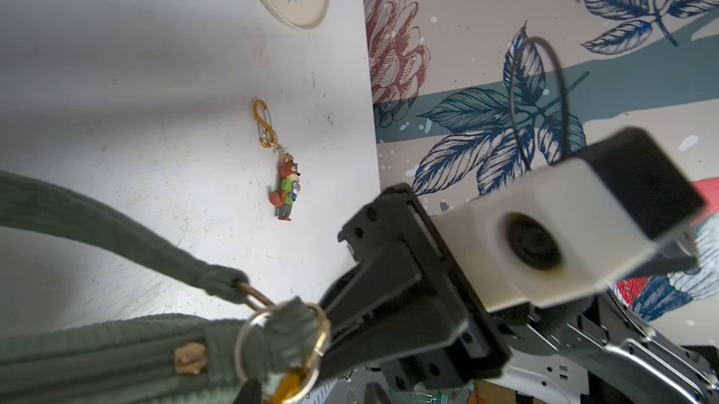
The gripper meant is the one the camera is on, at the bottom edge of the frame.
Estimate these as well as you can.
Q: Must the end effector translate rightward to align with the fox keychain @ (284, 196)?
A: nope
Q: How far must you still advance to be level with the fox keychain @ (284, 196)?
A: 297 millimetres
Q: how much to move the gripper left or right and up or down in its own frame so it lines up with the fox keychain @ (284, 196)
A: 41 millimetres to the left and 55 millimetres down
